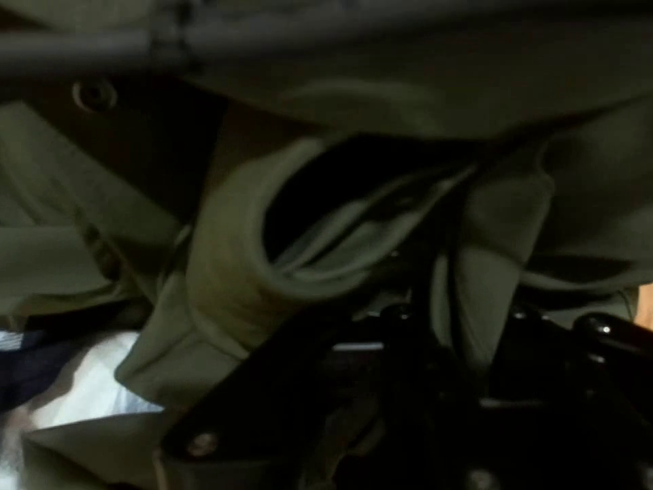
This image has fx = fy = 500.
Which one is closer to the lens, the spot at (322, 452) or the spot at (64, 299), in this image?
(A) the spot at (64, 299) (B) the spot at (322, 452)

(B) the spot at (322, 452)

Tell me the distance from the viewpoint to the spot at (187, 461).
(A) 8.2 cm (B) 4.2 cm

(A) 8.2 cm

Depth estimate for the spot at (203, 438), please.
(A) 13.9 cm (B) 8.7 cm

(B) 8.7 cm

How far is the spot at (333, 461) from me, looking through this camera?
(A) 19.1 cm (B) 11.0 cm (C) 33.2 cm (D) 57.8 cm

(B) 11.0 cm

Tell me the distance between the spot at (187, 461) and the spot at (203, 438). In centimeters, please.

0.6 cm

